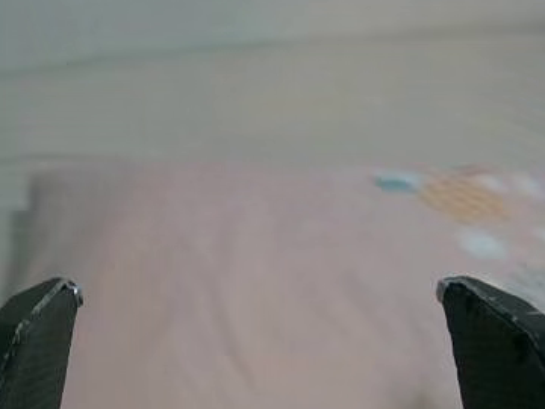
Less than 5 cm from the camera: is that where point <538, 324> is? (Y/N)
N.
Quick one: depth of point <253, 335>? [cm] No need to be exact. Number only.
32
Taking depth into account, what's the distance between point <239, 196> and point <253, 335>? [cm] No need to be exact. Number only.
11
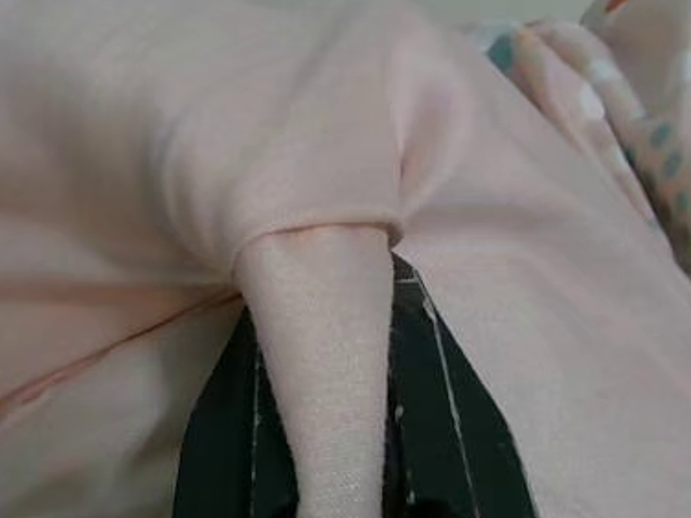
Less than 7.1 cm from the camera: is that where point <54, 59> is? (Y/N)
N.
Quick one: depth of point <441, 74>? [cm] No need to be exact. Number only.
14
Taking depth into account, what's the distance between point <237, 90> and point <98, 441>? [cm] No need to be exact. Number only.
6
